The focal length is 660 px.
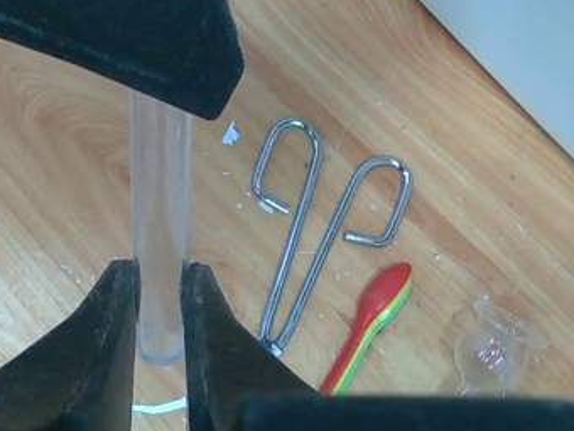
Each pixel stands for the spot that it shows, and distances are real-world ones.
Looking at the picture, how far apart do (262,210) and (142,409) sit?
0.368 ft

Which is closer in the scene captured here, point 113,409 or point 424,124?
point 113,409

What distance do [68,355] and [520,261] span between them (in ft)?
0.969

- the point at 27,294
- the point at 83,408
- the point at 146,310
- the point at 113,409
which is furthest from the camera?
the point at 27,294

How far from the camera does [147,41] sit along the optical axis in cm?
10.7

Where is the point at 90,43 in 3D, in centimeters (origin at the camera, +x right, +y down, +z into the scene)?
(-3.2, -2.8, 10.3)

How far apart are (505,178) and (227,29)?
10.66 inches

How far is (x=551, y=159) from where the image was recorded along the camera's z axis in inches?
14.20

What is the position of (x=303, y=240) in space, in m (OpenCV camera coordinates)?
(0.007, 0.012, 0.331)

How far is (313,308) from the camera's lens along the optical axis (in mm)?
325

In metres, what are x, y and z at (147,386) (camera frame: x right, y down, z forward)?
(-0.066, 0.080, 0.305)

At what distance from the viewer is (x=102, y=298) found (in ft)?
0.378

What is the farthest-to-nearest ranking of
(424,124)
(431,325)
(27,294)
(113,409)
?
(424,124)
(431,325)
(27,294)
(113,409)

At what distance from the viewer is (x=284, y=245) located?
1.080 feet

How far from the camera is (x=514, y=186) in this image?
0.354 m

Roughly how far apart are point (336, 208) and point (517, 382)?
118mm

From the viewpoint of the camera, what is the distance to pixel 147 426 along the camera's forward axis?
30.1 centimetres

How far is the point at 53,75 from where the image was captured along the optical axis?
0.332 meters

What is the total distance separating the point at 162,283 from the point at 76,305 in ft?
0.624

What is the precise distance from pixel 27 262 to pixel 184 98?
227 millimetres

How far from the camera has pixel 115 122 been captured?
0.331 metres

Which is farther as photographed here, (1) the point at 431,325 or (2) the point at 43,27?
(1) the point at 431,325

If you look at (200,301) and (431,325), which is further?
(431,325)
